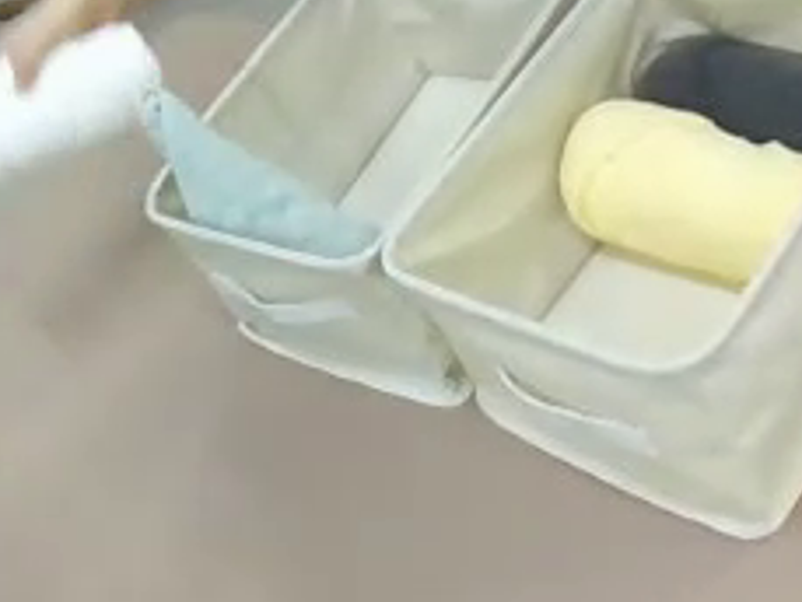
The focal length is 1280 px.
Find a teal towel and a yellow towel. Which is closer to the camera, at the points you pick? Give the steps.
Teal towel: pixel (232, 190), depth ≈ 79.4 cm
Yellow towel: pixel (691, 197), depth ≈ 67.2 cm
Comparison: 67.2 < 79.4
Answer: yellow towel
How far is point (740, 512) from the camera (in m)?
0.612
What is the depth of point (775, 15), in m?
0.703
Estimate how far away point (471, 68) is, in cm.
96.3
